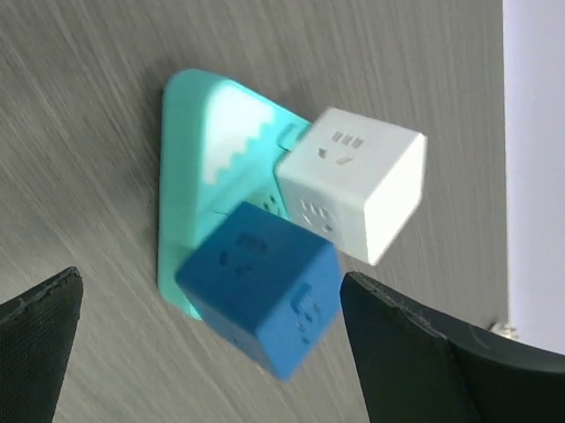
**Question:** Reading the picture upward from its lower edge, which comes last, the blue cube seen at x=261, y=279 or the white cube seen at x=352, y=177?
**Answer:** the white cube

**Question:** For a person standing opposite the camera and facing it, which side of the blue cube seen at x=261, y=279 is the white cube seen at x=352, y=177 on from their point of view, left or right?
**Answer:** left

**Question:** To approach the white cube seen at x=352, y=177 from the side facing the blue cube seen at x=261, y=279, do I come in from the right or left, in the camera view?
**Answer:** left

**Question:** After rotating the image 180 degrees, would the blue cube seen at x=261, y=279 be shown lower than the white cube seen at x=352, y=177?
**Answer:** no

